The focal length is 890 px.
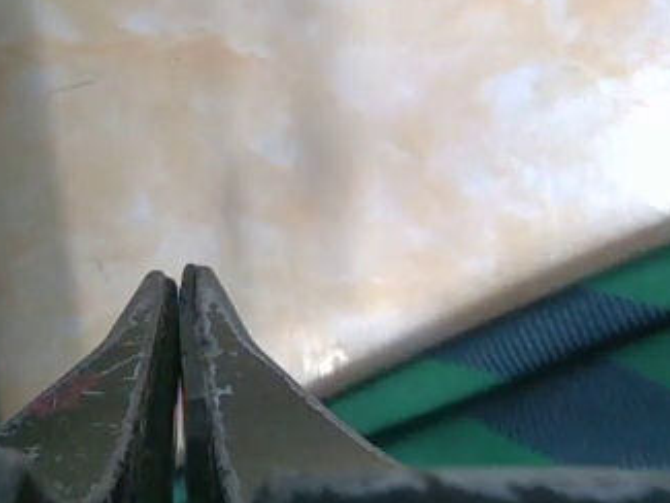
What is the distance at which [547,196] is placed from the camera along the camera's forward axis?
173mm

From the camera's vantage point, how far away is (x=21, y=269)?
189 mm

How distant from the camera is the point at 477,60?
0.167 metres

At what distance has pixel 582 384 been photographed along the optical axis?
7.00 inches

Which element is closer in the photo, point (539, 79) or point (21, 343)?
point (539, 79)

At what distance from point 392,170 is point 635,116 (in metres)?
0.044

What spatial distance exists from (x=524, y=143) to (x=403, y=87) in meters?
0.024

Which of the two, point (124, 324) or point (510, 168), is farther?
point (510, 168)

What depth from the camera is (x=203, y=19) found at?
17.0 cm

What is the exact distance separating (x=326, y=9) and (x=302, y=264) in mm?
51

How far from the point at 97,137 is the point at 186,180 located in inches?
0.81

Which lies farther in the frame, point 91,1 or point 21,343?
point 21,343

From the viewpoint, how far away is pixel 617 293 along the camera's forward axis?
0.571 ft

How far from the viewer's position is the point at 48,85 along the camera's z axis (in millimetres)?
177

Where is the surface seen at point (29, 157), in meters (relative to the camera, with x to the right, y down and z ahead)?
(-0.065, -0.020, 0.181)

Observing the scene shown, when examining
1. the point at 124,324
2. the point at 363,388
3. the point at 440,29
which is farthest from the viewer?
the point at 363,388

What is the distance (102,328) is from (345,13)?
8.4 centimetres

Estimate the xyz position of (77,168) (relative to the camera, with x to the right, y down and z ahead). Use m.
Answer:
(-0.054, -0.017, 0.181)

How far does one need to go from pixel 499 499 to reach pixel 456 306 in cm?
14.7

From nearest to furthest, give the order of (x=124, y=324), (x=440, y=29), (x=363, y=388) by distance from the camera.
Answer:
(x=124, y=324) → (x=440, y=29) → (x=363, y=388)

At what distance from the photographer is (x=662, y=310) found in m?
0.175

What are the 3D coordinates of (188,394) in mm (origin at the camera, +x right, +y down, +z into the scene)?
(-16, 15, 96)

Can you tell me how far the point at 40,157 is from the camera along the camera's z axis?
0.595 ft
